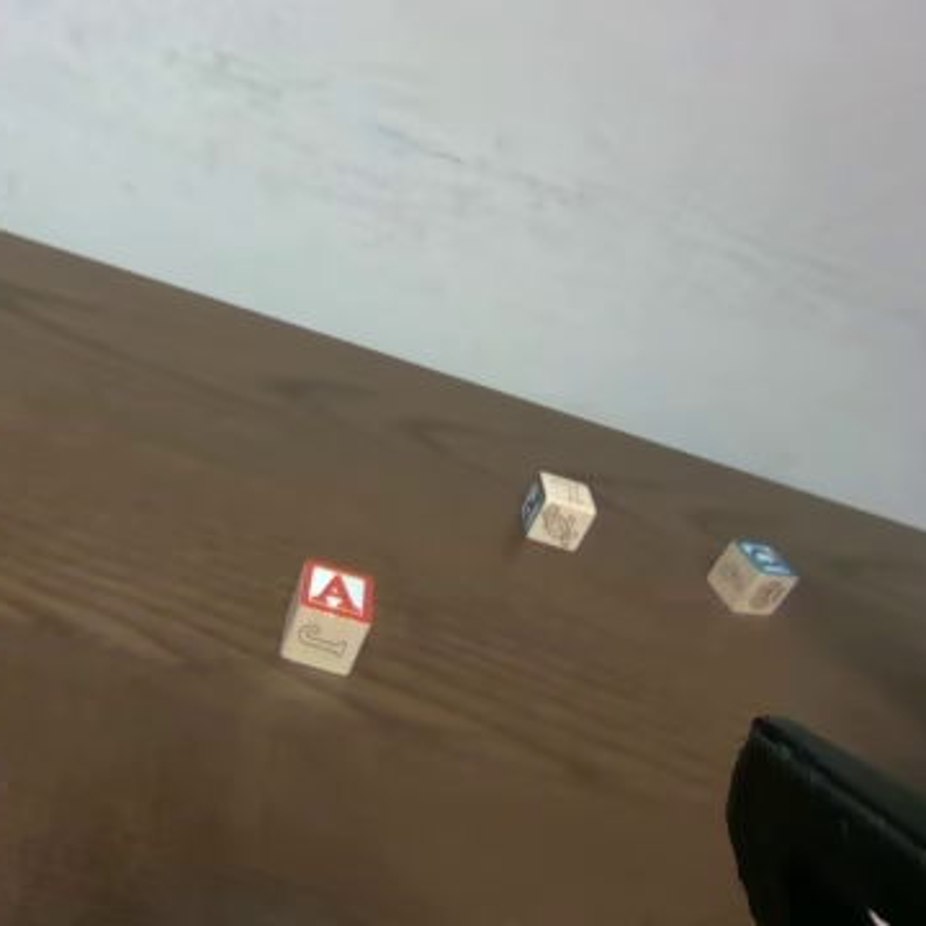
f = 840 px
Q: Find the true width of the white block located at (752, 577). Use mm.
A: Approximately 41 millimeters
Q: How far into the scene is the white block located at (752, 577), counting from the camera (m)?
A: Approximately 0.464 meters
